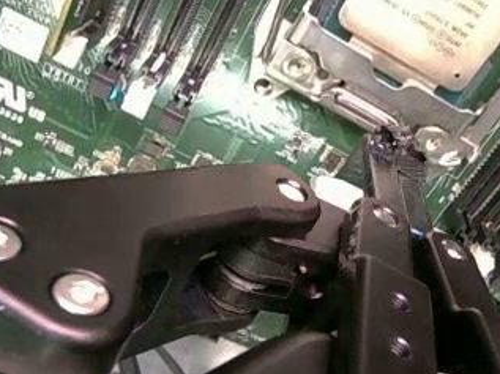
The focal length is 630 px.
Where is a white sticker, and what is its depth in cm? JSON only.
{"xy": [19, 33], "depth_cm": 17.6}
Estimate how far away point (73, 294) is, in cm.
6.9
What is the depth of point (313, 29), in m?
0.169
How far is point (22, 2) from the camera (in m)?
0.171
